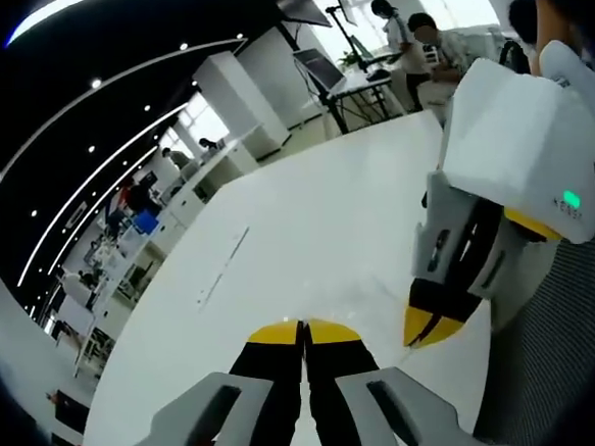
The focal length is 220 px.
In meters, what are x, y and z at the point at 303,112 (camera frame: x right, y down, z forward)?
(0.139, -2.539, 4.547)

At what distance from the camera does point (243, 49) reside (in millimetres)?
3726

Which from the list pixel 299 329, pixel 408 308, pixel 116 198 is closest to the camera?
pixel 299 329

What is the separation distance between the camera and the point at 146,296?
2.553 ft

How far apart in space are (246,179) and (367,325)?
968mm

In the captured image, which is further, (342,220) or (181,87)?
(181,87)

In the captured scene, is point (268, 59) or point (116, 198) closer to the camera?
point (268, 59)

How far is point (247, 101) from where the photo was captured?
385.2cm

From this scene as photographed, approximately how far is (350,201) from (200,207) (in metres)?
2.395

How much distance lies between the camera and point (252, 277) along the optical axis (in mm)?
462

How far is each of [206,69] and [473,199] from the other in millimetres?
5054

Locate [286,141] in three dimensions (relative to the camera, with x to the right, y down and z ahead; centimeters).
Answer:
(-25.1, -181.2, 458.2)

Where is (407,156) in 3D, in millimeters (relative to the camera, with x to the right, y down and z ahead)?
(266, -160, 458)

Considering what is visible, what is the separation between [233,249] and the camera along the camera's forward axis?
0.605 metres

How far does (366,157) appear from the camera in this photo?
1.832ft

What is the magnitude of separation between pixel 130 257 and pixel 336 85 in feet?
7.934

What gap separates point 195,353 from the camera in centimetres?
37.1

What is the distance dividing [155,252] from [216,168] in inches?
62.69

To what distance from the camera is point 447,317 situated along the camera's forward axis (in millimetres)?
112

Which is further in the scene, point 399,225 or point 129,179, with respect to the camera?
point 129,179

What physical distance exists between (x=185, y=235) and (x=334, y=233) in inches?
34.96

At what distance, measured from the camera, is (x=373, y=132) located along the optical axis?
26.18 inches

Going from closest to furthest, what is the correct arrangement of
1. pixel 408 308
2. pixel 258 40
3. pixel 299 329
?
pixel 299 329
pixel 408 308
pixel 258 40
